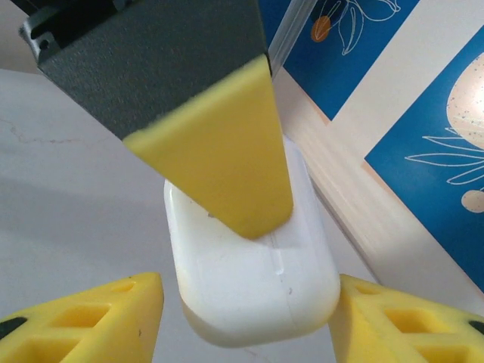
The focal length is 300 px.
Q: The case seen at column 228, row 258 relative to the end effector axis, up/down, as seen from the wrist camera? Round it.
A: Approximately 2 centimetres up.
